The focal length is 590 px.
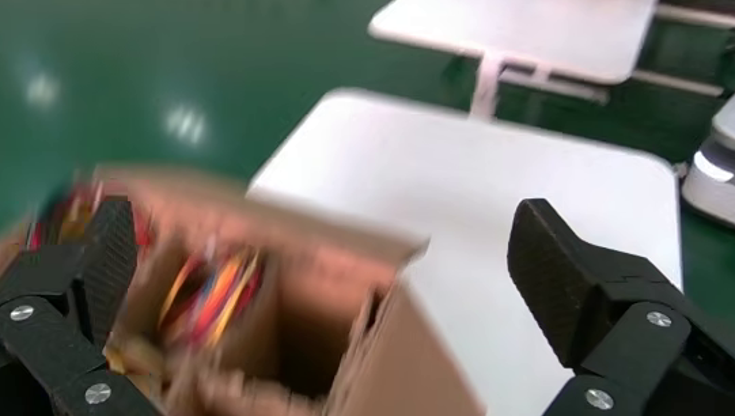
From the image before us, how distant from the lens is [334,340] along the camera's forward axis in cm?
42.1

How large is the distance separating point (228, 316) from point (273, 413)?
6.6 centimetres

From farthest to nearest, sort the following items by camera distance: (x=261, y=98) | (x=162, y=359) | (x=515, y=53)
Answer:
(x=261, y=98), (x=515, y=53), (x=162, y=359)

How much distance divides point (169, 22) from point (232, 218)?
2703 millimetres

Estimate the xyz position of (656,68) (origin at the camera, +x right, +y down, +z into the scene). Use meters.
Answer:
(1.117, -0.547, 2.437)

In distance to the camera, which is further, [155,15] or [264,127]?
[155,15]

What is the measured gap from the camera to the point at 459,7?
1.454 meters

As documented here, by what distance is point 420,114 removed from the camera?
1.062 metres

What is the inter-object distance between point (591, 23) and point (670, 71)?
4.062 feet

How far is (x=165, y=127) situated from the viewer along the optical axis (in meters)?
2.148

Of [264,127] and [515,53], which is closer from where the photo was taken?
[515,53]

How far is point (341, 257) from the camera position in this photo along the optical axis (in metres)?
0.390

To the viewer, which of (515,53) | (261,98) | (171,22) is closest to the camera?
(515,53)

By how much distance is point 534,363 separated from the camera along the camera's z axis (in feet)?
2.270

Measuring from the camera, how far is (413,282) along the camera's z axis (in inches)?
30.48

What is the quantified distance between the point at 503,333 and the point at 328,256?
1.291 ft

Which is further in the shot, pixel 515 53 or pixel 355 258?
pixel 515 53

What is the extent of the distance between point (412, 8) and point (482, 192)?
0.707m

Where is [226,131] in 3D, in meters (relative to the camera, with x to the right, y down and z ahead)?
(-0.532, -0.289, 2.167)

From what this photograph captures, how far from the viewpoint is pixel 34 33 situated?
2631 millimetres

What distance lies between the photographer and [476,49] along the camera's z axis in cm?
130.6

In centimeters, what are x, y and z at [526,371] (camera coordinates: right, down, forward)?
(17.2, 17.9, 68.4)

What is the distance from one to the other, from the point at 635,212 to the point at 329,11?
7.983 ft
